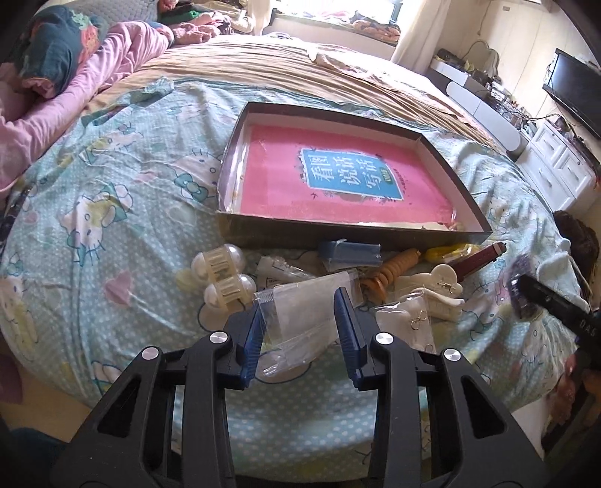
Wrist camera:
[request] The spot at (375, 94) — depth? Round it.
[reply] 55 cm
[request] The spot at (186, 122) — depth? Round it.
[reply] 30 cm
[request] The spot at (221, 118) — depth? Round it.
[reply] 31 cm
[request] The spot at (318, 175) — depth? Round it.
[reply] 26 cm
